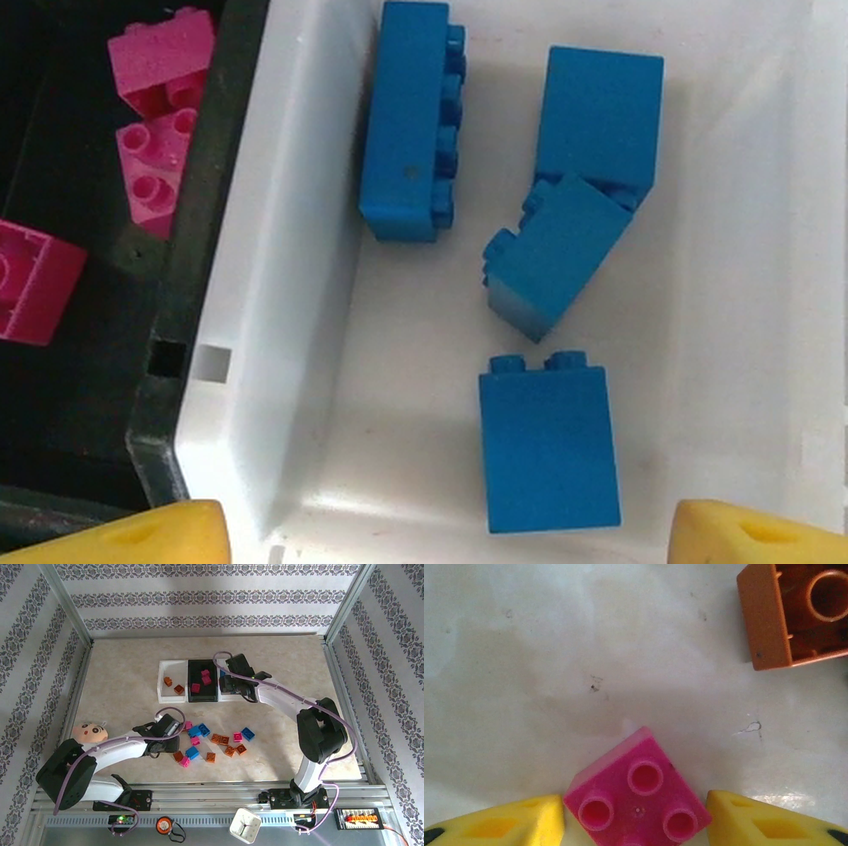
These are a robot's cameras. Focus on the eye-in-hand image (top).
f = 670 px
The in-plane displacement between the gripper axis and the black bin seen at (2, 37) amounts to 14.1 cm to the left and 5.1 cm up.
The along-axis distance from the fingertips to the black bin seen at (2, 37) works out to 15.6 cm.
